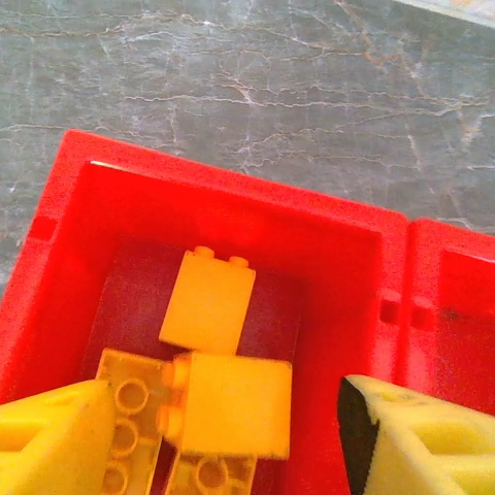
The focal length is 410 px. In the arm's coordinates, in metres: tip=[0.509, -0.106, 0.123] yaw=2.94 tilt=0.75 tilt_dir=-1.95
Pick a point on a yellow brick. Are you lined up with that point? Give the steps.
Yellow brick: pixel (205, 315)
Spot straight below the gripper: (200, 387)
Offset right in the image ~ 0.002 m
Offset up in the image ~ 0.028 m
Image right, in the arm's axes = (cos(yaw), sin(yaw)) = (cos(2.94), sin(2.94)) = (-0.980, 0.200)
Image up, in the arm's axes = (-sin(yaw), cos(yaw)) = (-0.200, -0.980)
Move = offset right * image right + offset up * image up = 0.002 * (-0.980, 0.200) + 0.028 * (-0.200, -0.980) = (-0.008, -0.027) m
Goal = tip + move = (0.509, -0.106) + (-0.008, -0.027) = (0.501, -0.133) m
Length of the move = sqrt((-0.008)**2 + (-0.027)**2) = 0.028 m
Lined up (within 0.02 m)? 0.028 >= 0.02, so no
